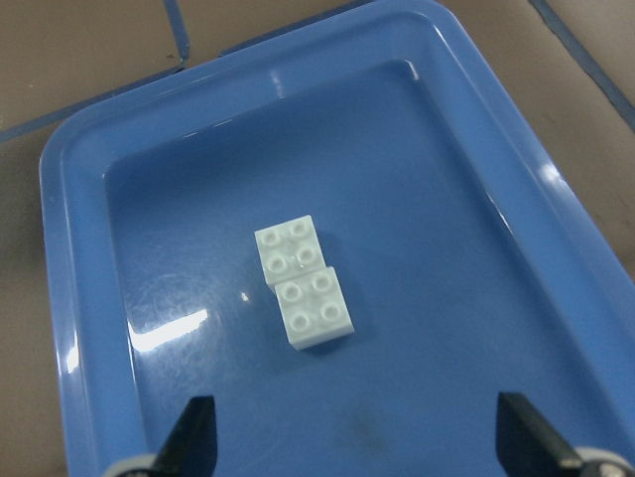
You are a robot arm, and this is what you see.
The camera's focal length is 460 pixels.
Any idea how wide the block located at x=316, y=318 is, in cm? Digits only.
3
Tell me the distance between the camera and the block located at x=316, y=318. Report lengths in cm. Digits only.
22
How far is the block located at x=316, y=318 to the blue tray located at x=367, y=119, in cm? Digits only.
14
